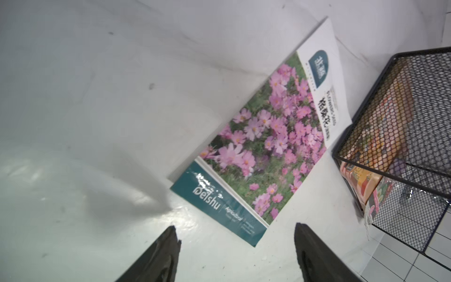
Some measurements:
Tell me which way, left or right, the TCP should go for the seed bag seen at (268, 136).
Right.
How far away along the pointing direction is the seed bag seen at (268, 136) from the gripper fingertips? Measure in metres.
0.057 metres.
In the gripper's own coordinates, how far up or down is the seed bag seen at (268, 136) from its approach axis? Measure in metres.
Up 0.031 metres.
